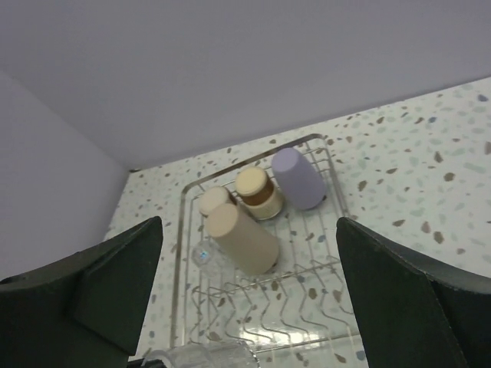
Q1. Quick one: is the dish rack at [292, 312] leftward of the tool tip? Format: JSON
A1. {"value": false}

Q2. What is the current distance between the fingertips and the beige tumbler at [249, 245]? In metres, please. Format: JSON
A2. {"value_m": 0.340}

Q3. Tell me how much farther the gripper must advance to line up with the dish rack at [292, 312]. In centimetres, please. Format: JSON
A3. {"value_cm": 8.0}

